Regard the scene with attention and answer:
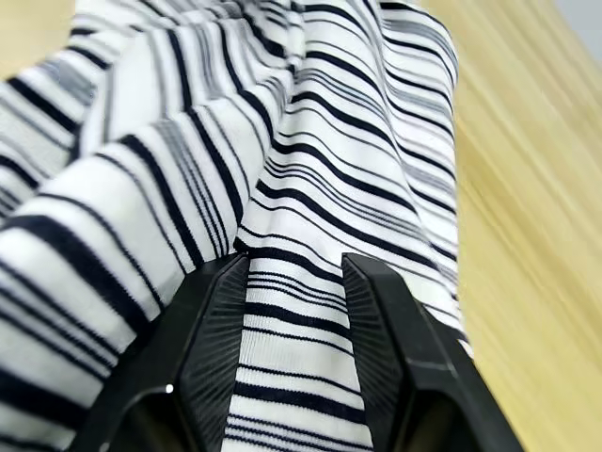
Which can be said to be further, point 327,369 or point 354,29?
point 354,29

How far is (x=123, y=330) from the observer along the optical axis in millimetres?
63

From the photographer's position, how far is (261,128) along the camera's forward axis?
10.8cm

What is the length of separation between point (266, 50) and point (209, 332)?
122 mm

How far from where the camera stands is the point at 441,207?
0.447 feet

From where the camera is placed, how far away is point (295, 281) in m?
0.098

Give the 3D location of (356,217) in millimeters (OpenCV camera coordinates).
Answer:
(22, -10, 113)

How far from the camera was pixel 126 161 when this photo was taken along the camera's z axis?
0.072 m

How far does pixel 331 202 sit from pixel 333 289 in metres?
0.034

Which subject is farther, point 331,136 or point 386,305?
point 331,136

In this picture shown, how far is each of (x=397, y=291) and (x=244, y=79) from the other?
10.4 cm

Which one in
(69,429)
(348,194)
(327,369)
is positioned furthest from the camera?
(348,194)

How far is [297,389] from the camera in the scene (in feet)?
0.277

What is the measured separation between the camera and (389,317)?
0.199ft

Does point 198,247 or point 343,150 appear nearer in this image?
point 198,247

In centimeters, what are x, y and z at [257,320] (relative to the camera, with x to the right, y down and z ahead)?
(-1.4, 2.6, 9.4)

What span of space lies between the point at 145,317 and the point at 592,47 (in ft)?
1.845

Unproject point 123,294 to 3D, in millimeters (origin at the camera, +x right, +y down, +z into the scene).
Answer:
(-40, 12, 65)

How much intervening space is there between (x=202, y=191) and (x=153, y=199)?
0.013 m

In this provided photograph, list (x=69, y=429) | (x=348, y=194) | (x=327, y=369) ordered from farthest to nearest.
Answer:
(x=348, y=194) → (x=327, y=369) → (x=69, y=429)

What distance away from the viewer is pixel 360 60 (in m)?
0.131

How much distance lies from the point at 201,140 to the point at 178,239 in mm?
33

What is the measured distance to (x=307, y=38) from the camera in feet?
0.435
